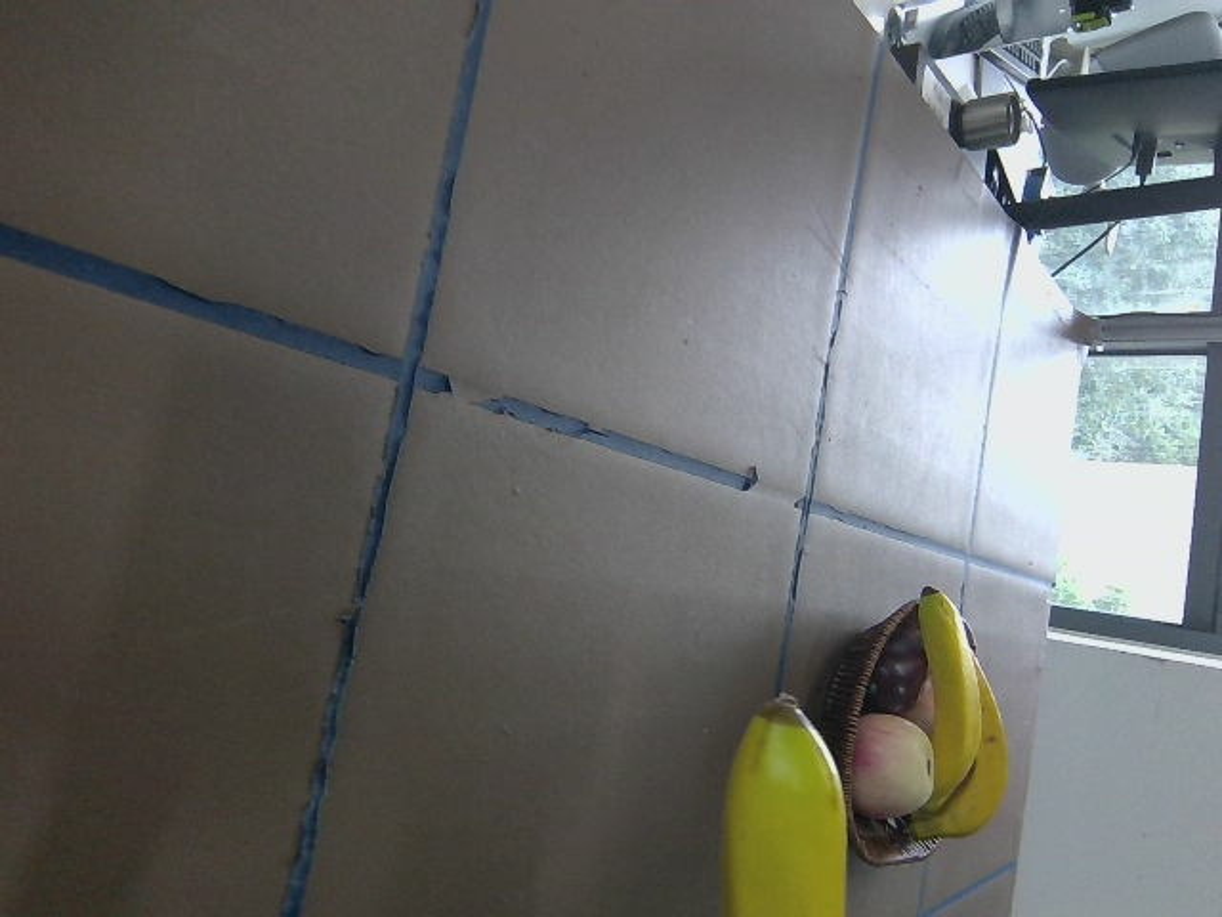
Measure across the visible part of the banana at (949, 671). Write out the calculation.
Physical size: about 16.0 cm
Edge pixels: (948, 598), (952, 793)
Size in the image = sqrt((952 - 948)^2 + (793 - 598)^2) = 195 px
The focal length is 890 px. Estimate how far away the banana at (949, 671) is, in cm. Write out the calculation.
Depth = focal length * physical size / size in the image = 890 * 16.0 / 195 = 73.0 cm
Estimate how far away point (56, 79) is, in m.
0.28
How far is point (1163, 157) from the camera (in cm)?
113.2
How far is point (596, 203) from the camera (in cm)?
48.4
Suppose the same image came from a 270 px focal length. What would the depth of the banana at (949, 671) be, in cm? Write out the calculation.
Depth = focal length * physical size / size in the image = 270 * 16.0 / 195 = 22.2 cm
